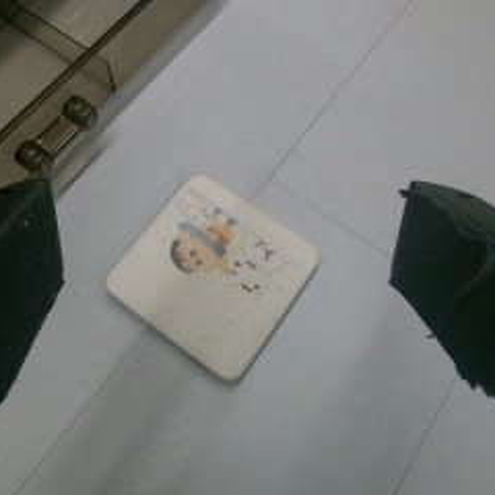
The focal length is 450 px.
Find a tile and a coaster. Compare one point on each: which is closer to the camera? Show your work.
Tile: at (463, 108), depth ≈ 18.6 cm
Coaster: at (211, 275), depth ≈ 15.6 cm
Depths: 15.6 < 18.6
Closer: coaster
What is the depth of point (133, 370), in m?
0.151
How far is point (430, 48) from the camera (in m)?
0.198
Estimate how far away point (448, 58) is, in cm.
19.6
